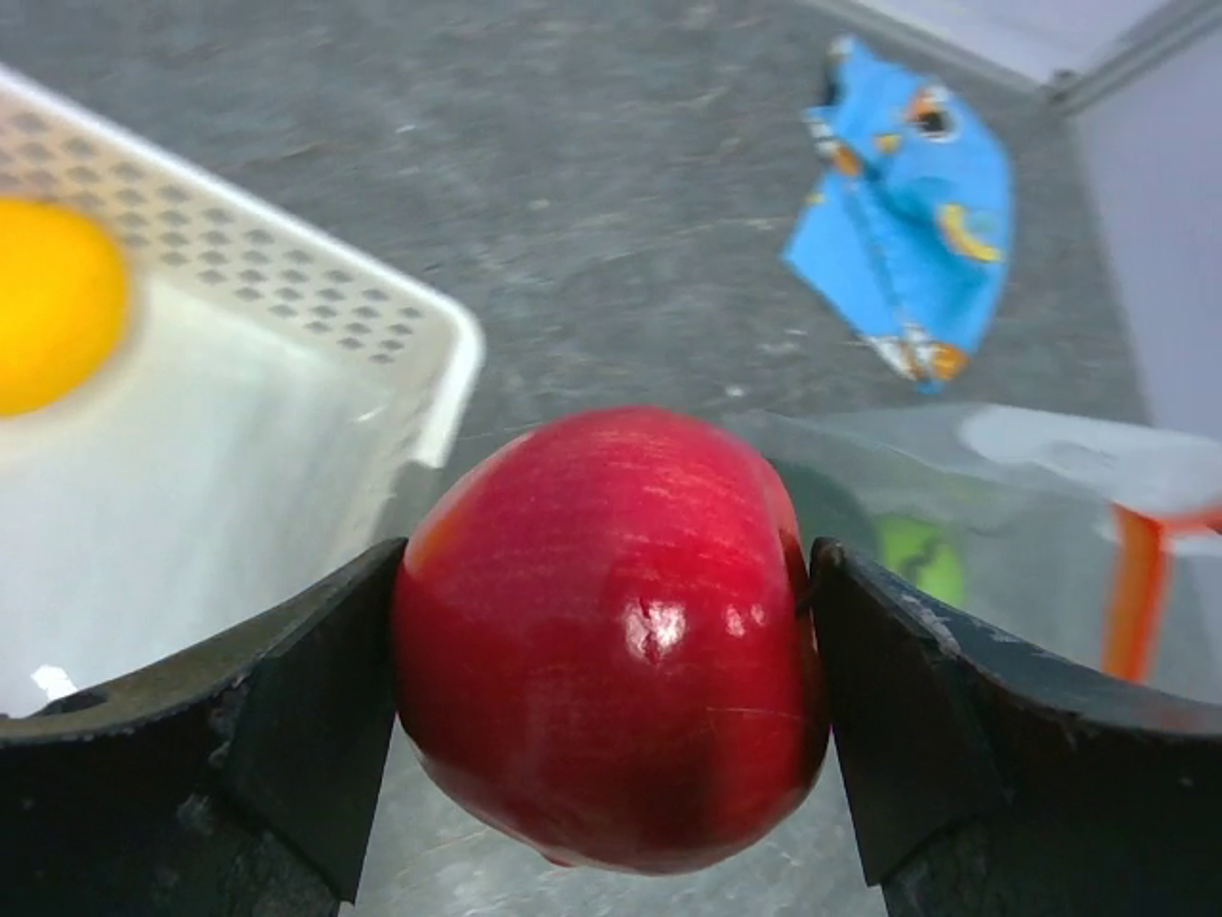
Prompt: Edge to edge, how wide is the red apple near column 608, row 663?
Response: 6.6cm.

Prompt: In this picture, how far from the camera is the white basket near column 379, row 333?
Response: 31.0cm.

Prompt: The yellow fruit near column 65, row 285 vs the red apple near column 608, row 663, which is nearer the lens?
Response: The red apple.

